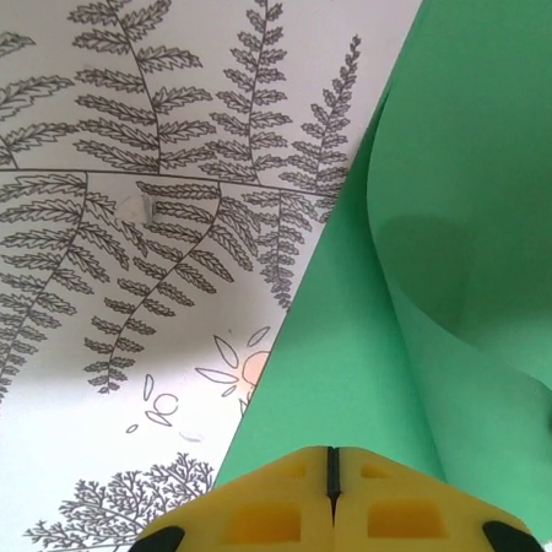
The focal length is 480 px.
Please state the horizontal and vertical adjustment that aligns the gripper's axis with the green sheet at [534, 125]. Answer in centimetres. right by 5.1 centimetres and up by 5.8 centimetres
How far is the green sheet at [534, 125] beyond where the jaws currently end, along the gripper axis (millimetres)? 58 millimetres
